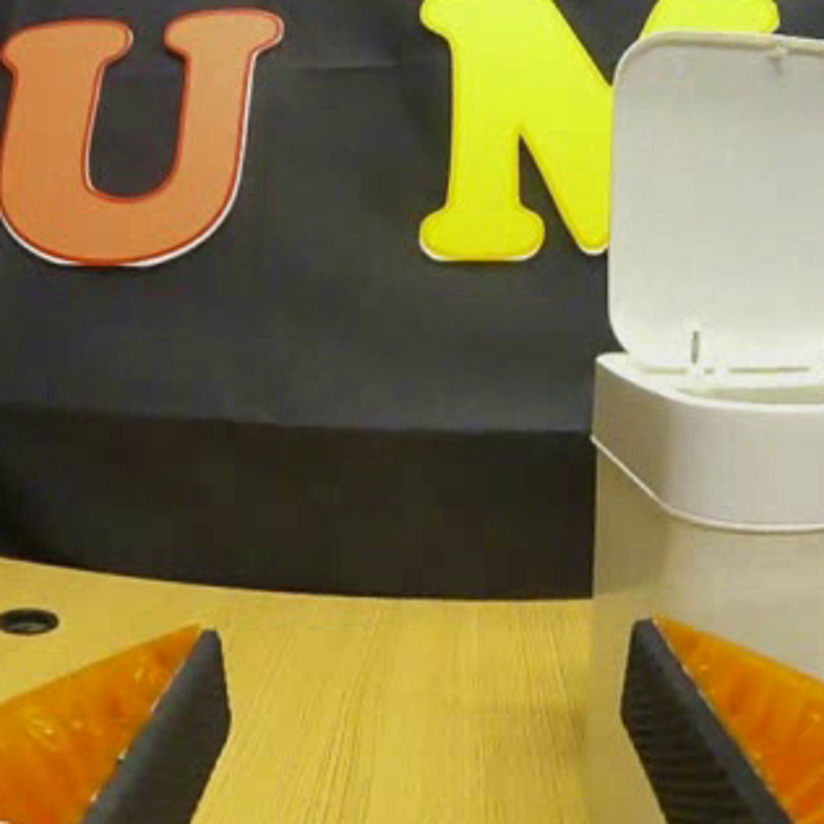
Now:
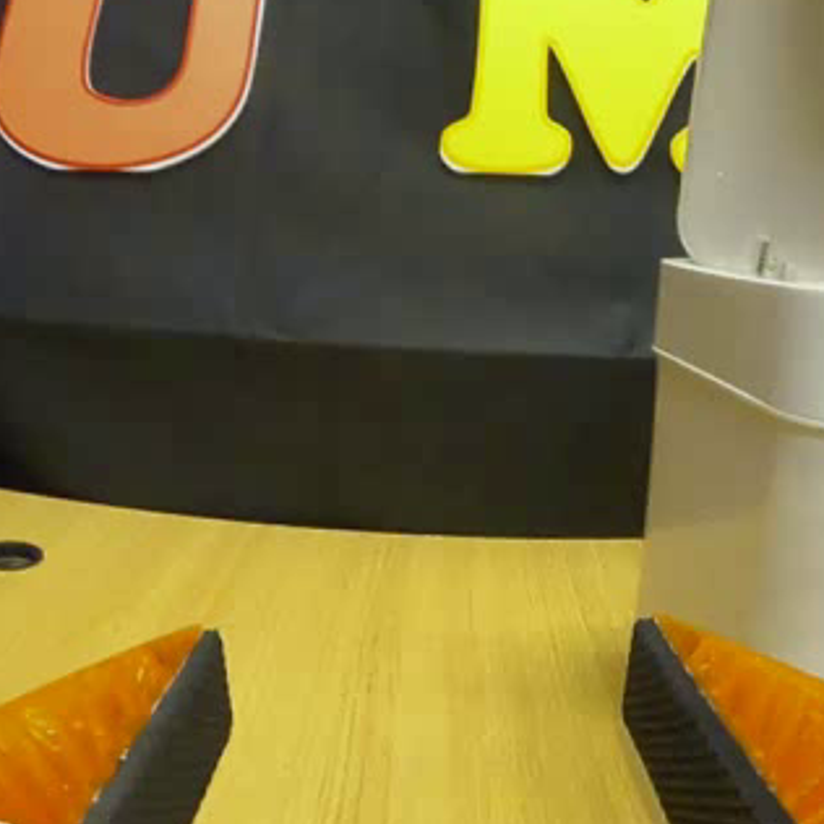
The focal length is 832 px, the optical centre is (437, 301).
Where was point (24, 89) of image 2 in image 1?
[28, 187]
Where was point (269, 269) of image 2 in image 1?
[264, 354]
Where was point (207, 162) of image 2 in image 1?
[202, 257]
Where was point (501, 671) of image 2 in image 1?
[482, 717]
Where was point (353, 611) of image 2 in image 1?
[345, 673]
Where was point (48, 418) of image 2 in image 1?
[61, 498]
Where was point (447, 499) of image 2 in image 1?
[438, 565]
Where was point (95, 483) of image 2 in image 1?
[107, 556]
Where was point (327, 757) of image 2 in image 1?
[313, 804]
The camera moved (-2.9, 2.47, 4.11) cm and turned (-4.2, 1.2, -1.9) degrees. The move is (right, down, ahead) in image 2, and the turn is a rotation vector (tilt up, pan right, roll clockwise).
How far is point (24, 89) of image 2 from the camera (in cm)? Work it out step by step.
Same point in image 1: (28, 187)
Lens distortion: too large to triangulate
Estimated depth ~ 65.5 cm
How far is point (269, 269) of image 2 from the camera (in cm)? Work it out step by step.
Same point in image 1: (264, 354)
Lens distortion: too large to triangulate
Estimated depth ~ 66.4 cm
